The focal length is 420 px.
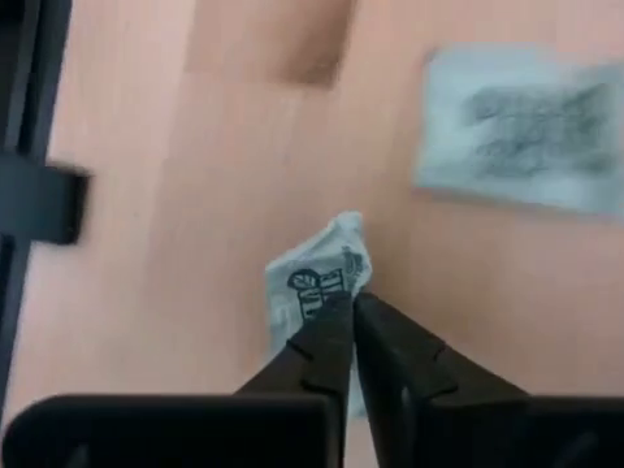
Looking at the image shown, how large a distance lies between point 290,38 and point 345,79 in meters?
0.02

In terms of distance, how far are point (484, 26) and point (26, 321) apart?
0.564ft

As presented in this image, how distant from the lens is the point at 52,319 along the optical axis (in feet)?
0.47

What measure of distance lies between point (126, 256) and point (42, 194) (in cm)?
3.5

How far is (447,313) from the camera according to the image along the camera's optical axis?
10.9 cm

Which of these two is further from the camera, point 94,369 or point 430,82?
point 94,369

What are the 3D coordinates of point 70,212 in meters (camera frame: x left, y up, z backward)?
(0.078, 0.007, -0.136)

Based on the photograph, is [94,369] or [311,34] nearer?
[311,34]

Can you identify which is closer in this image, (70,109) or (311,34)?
(311,34)

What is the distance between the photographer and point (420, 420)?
6.0 cm

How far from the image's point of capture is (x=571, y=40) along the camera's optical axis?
10.1 cm

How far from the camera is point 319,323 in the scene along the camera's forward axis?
84 mm

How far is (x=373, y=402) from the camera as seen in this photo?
3.41 inches

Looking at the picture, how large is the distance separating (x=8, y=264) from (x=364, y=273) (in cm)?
12.7

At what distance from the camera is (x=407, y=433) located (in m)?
0.07

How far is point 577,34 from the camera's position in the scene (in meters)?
0.10

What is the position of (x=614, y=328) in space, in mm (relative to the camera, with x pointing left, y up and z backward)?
(-72, -22, -100)

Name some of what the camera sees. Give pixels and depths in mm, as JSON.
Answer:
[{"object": "flat sachet", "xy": [536, 130], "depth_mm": 99}, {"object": "crumpled sachet", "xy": [313, 281], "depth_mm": 114}]
